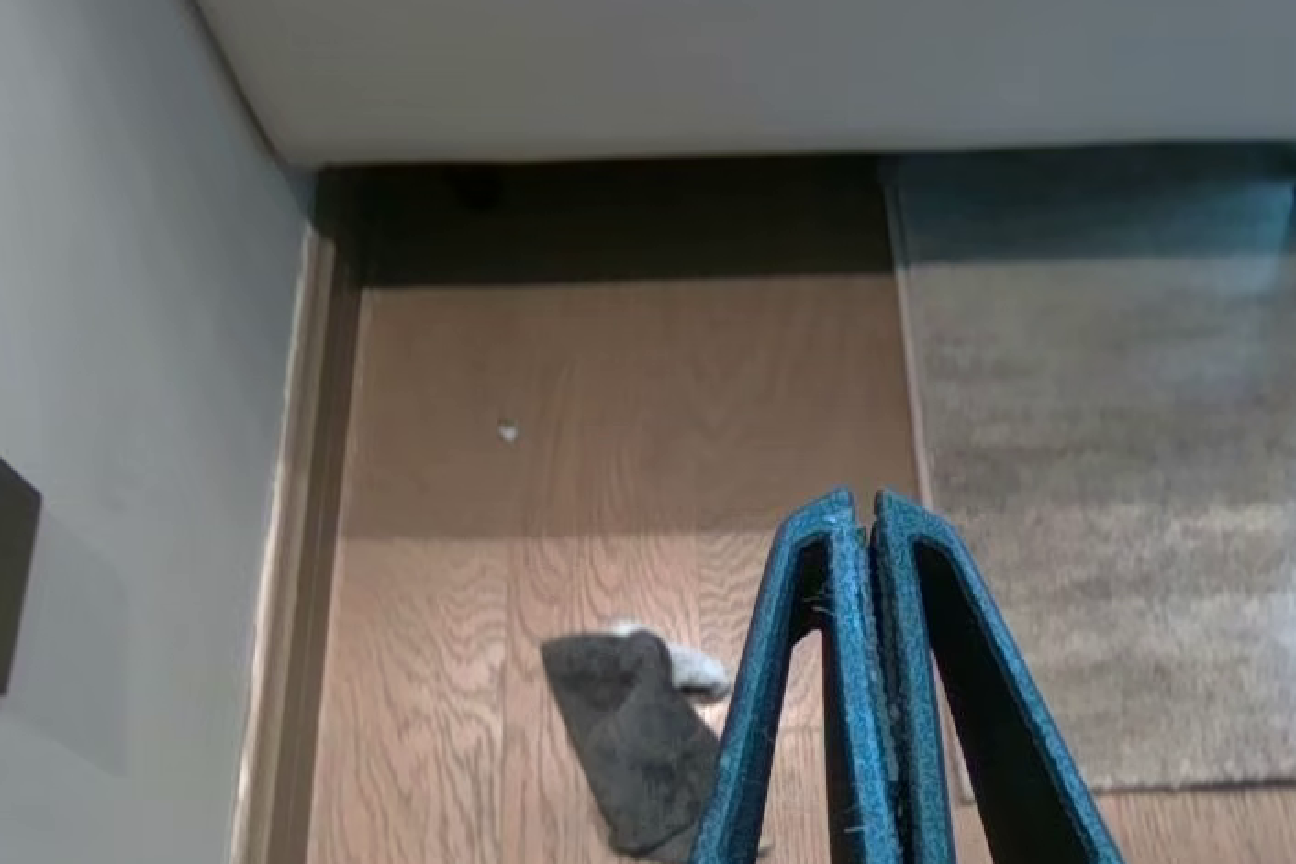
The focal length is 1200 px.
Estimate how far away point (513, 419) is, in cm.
84.0
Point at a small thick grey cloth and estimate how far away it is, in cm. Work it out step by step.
Position in the image: (641, 738)
Endpoints: (581, 766), (701, 719)
Size in pixels = √((701 - 581)² + (766 - 719)²) = 129 px
Actual size ≈ 7.3 cm
Distance from the camera = focal length × actual size / size in pixels = 1200 × 7.3 / 129 = 67.9 cm
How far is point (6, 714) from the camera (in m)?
0.446
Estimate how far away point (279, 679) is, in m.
0.704
